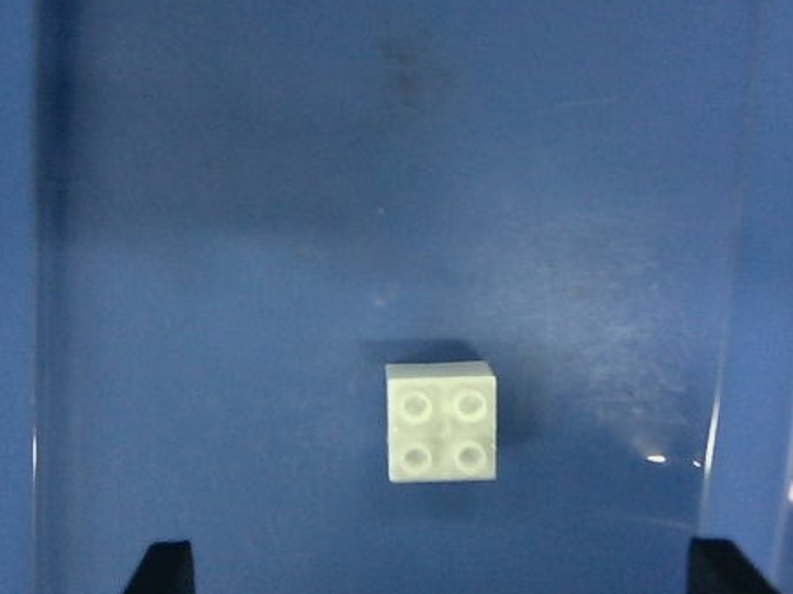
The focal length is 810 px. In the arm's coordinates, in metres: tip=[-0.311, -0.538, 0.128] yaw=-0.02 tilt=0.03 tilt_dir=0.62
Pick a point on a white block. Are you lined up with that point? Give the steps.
White block: pixel (440, 401)
Going straight down, the gripper lands at: (412, 404)
Offset right in the picture: about 0.009 m
Offset up in the picture: about 0.001 m
Picture right, in the arm's axes = (cos(yaw), sin(yaw)) = (cos(-0.02), sin(-0.02)) = (1.000, -0.020)
Picture up, in the arm's axes = (-sin(yaw), cos(yaw)) = (0.020, 1.000)
Move = offset right * picture right + offset up * picture up = 0.009 * (1.000, -0.020) + 0.001 * (0.020, 1.000) = (0.009, 0.001) m
Goal = tip + move = (-0.311, -0.538) + (0.009, 0.001) = (-0.302, -0.537) m
Distance to move = sqrt(0.009^2 + 0.001^2) = 0.009 m
Lined up (within 0.02 m)? 0.009 < 0.02, so yes
